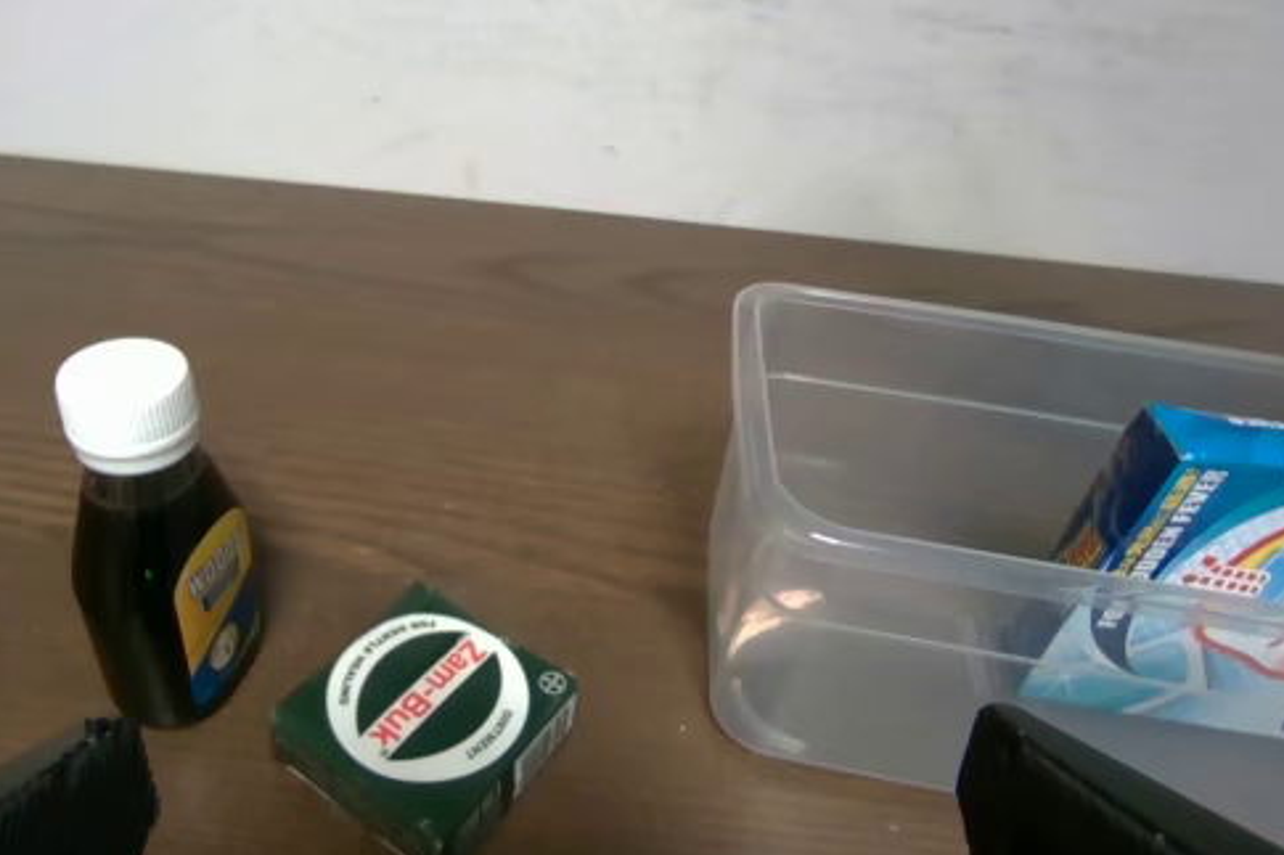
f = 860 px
[request] With the gripper at the image centre, which of its sides is more likely to bump the bottle at <162, 546>, right or left?
A: left B: right
[reply] A
[request] If an object sitting exactly at the photo's centre swapped places with the white cap at <120, 385>, which way would the white cap at <120, 385> move, right or left?
A: left B: right
[reply] B
[request] The left gripper takes the white cap at <120, 385> and the right gripper takes the green Zam-Buk box at <419, 729>, both held across their width. Which gripper is opened further, right arm or left arm?
A: left arm B: right arm
[reply] B
